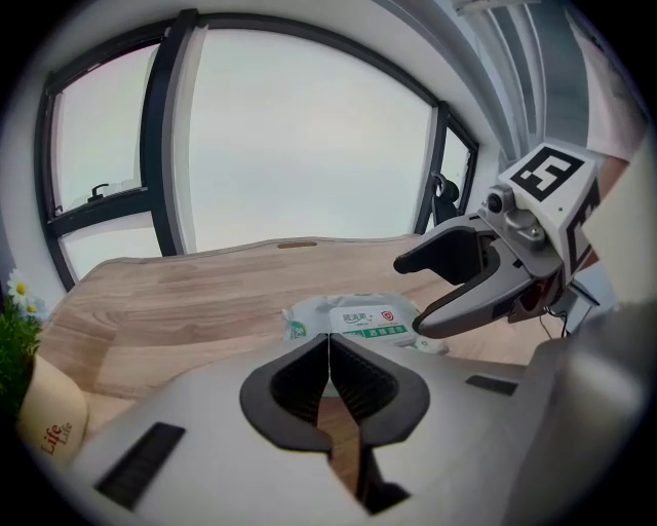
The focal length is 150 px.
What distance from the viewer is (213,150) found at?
0.485 meters

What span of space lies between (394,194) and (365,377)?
118.5cm

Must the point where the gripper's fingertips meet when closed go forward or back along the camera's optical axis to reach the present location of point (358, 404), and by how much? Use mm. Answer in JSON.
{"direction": "back", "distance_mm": 43}

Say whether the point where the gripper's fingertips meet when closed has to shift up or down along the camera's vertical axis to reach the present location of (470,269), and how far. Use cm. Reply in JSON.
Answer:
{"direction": "up", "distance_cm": 4.4}

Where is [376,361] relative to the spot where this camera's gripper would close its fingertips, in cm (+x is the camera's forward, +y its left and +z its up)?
(-4.7, -1.4, 0.7)

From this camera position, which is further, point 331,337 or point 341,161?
point 341,161

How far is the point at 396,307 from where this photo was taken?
0.202 m

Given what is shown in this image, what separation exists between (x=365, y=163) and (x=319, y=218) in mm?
432

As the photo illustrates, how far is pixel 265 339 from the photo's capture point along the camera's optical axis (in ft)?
0.582

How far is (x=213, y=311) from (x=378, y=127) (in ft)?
3.688

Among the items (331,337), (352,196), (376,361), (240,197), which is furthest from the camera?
(352,196)

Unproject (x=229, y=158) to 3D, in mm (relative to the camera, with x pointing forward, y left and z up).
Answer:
(534, 431, 448)

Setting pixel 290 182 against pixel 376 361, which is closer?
pixel 376 361

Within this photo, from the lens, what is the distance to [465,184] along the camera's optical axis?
1.288 m

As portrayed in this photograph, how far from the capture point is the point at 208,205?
0.587m

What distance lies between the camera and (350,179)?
825 millimetres

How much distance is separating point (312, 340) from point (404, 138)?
127.5 centimetres

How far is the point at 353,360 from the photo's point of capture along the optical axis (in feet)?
0.242

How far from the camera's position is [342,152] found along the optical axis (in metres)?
0.729

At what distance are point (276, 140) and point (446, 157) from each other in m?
1.374

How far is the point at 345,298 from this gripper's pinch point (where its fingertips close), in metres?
0.101

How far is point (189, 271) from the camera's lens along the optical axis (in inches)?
10.72

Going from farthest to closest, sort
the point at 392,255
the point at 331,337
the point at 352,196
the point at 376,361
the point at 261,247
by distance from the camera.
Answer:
the point at 352,196 > the point at 392,255 > the point at 261,247 > the point at 331,337 > the point at 376,361

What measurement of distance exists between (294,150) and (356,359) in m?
0.823

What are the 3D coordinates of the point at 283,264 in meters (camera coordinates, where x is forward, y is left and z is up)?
(0.352, 0.103, -0.007)

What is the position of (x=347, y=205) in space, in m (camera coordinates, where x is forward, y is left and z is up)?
(0.901, -0.115, 0.335)

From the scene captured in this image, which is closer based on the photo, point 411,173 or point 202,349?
point 202,349
